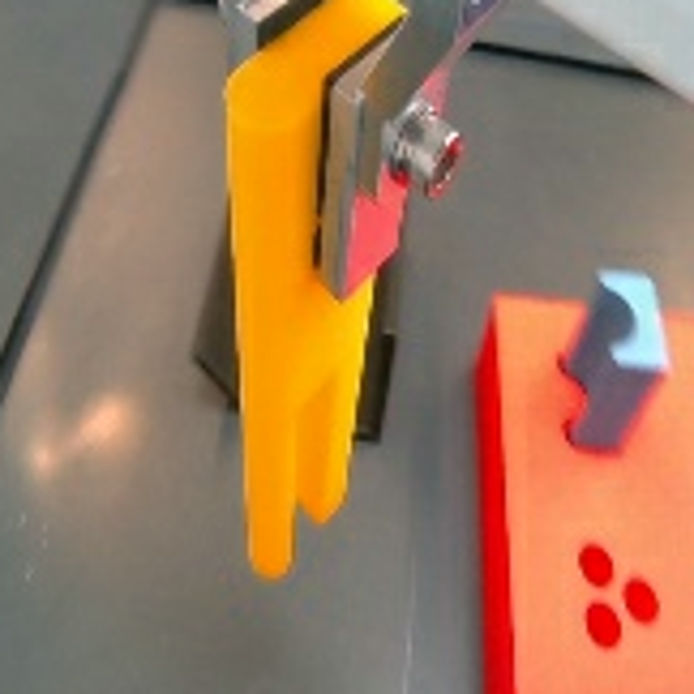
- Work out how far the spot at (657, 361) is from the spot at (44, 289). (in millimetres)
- 345 millimetres
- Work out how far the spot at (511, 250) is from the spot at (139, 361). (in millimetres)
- 247 millimetres
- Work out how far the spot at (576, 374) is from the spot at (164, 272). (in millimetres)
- 249 millimetres
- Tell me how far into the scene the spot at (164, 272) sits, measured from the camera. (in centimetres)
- 42.7 centimetres
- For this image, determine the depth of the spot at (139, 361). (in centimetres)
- 39.3 centimetres
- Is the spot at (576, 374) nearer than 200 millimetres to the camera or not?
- no
